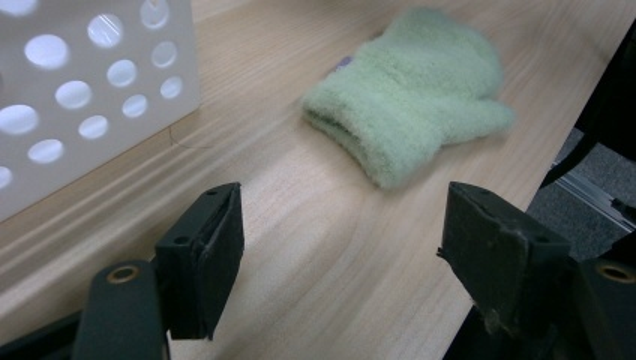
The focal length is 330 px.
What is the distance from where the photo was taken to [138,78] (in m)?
0.11

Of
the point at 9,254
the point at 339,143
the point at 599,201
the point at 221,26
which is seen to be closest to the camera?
the point at 9,254

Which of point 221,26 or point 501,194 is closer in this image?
point 501,194

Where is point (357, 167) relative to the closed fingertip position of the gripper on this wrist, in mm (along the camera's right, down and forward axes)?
(8, -13, 33)

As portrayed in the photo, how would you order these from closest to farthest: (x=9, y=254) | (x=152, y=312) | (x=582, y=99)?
(x=152, y=312) < (x=9, y=254) < (x=582, y=99)

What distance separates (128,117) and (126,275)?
7.4 centimetres

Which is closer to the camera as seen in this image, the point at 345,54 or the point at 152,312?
the point at 152,312

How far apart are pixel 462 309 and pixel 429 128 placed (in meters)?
0.07

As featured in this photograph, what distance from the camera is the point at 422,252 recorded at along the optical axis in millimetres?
130

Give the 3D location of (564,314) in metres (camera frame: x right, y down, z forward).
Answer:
(0.048, 0.026, 0.063)

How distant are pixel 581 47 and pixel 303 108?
224mm

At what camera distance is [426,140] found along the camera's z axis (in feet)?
0.46

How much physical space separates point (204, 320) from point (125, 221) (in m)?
0.07

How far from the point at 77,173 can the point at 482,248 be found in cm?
13.3

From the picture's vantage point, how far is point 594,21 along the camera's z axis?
0.26 meters

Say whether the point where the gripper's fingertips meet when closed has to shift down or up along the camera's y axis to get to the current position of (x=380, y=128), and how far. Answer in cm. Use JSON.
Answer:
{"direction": "up", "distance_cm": 2.9}

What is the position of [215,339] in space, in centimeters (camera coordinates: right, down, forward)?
(-3.2, 5.0, 10.1)

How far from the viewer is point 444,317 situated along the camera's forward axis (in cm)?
11.8

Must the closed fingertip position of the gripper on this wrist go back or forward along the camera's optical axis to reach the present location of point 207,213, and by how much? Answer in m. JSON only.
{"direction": "back", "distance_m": 0.037}

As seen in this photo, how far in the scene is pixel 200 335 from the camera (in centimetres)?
6.7

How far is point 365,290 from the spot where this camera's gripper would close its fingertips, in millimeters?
34

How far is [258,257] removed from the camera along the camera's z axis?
0.12 meters

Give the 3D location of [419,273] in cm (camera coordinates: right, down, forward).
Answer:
(3.9, 3.6, 12.5)

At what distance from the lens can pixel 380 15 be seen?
0.21 m

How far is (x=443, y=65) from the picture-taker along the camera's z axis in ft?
0.52

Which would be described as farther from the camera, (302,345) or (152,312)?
(302,345)

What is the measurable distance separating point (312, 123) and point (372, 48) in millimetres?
49
